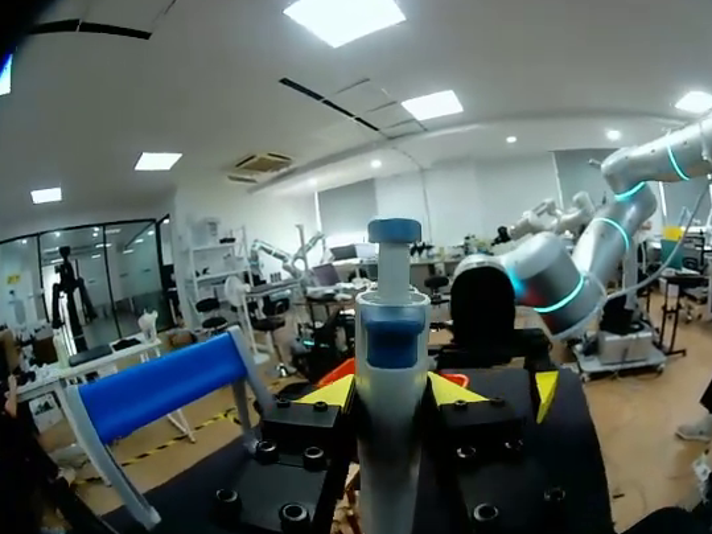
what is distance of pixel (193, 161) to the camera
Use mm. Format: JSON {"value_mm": 3296}
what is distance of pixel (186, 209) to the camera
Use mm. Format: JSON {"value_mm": 4187}
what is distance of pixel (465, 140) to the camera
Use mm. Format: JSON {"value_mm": 3684}
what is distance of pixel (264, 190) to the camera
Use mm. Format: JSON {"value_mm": 5376}
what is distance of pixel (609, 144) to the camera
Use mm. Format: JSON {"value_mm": 3012}
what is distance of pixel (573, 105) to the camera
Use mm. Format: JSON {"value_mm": 2205}
